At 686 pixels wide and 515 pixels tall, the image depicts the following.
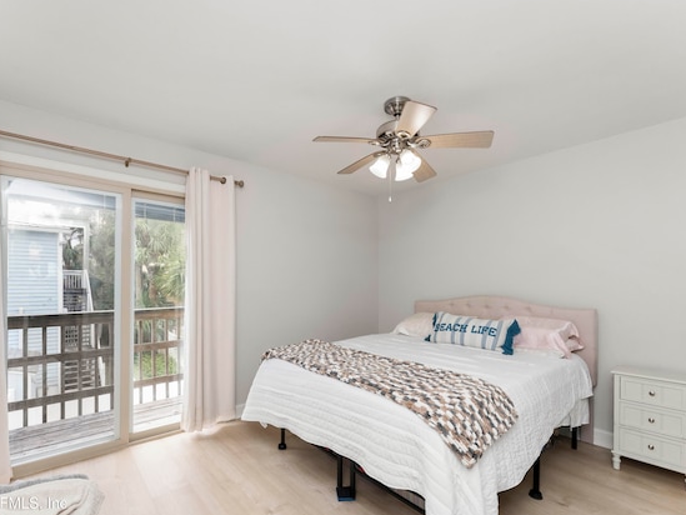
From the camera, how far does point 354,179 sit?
4071 mm

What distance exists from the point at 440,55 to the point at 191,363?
286 cm

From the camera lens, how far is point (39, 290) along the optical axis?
2.49 metres

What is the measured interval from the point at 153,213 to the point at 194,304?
869mm

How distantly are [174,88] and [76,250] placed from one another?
1.47m

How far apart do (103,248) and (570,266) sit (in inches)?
152

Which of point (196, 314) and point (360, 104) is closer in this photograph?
point (360, 104)

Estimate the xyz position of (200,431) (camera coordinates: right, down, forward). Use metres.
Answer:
(-1.23, 1.50, 3.05)

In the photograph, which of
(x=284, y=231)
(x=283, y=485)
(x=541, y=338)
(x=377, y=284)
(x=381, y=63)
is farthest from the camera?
(x=377, y=284)

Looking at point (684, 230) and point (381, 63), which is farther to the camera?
point (684, 230)

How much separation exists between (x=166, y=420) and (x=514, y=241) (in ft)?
11.7

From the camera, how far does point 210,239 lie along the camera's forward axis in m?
3.18

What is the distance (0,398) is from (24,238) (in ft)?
3.46

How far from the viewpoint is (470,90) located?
2231 millimetres

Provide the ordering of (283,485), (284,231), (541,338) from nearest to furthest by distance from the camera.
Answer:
(283,485), (541,338), (284,231)

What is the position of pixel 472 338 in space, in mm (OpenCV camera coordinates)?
(1094, 685, 3107)

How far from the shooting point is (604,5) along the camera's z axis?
1584 millimetres

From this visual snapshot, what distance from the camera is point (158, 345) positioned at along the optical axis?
308cm

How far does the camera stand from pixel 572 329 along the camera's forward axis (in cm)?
301

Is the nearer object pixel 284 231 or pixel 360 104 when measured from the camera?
pixel 360 104

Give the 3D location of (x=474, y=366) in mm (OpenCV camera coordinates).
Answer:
(865, 727, 2430)

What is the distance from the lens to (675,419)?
7.95 feet

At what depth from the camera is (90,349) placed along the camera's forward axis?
8.93ft
